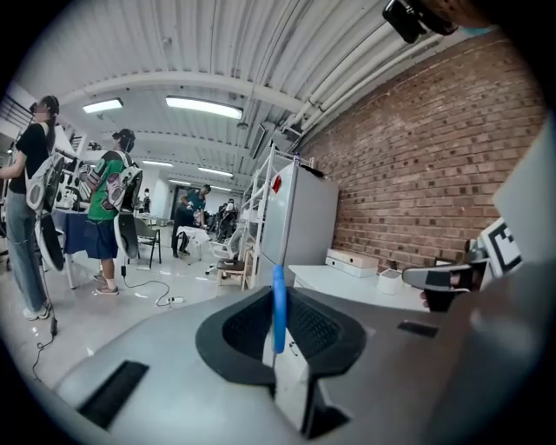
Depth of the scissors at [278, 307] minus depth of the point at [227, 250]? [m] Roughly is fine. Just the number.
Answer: -1.96
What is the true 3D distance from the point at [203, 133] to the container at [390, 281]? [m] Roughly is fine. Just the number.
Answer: 4.01
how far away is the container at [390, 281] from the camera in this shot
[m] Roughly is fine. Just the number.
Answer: 0.48
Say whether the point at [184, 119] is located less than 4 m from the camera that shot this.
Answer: Yes
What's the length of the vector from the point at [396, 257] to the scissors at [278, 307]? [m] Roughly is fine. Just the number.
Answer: 1.02
